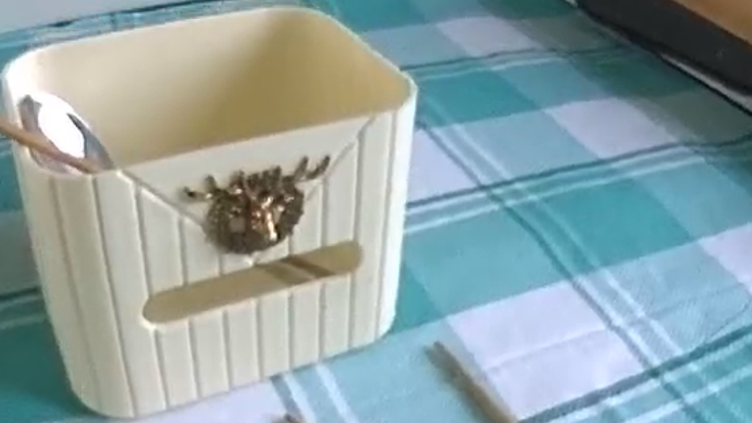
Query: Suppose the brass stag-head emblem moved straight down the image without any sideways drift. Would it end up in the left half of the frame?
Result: yes
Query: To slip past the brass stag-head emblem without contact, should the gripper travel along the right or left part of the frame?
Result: right
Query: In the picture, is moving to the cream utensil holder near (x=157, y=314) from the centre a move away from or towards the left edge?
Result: towards
